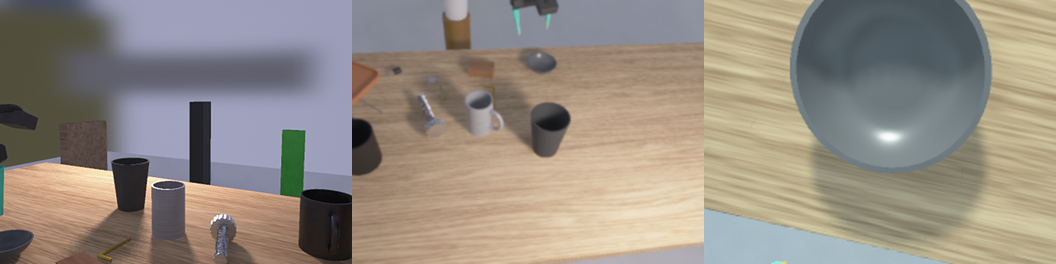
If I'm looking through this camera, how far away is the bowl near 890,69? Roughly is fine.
21 centimeters.
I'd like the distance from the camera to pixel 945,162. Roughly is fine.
22 centimeters.
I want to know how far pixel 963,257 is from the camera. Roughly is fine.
23 centimeters.
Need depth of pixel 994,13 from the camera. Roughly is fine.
20 centimeters.
